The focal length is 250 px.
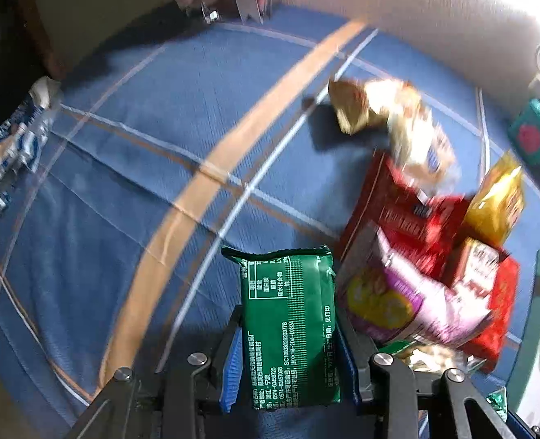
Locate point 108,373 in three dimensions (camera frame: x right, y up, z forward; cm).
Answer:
(-11.9, -10.4, 12.6)

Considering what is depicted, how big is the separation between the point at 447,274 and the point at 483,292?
34mm

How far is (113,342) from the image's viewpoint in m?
0.14

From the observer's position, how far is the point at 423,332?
4.09 inches

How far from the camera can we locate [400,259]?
0.12 m

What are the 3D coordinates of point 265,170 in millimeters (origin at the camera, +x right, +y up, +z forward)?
(-4, 36, 186)

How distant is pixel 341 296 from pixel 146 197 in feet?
0.51

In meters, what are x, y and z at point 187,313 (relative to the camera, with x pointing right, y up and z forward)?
(-0.054, -0.059, 0.146)

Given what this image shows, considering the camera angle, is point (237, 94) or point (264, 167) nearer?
point (264, 167)

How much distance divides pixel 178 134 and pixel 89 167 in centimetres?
9.5

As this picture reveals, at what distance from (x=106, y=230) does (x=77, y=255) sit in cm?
3.5

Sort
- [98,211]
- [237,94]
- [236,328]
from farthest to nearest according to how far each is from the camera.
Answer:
1. [237,94]
2. [98,211]
3. [236,328]

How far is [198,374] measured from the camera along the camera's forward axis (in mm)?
66

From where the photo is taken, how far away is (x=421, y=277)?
12.0cm

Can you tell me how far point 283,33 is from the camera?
0.909 feet

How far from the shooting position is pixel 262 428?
117 mm

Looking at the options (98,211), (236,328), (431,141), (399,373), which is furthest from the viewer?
(98,211)

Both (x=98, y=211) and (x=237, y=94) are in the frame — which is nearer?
(x=98, y=211)

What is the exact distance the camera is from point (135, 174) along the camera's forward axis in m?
0.18

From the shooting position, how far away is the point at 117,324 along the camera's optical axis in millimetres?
140

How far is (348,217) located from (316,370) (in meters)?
0.11

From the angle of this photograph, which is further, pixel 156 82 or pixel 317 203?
pixel 156 82

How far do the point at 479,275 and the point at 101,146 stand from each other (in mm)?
343
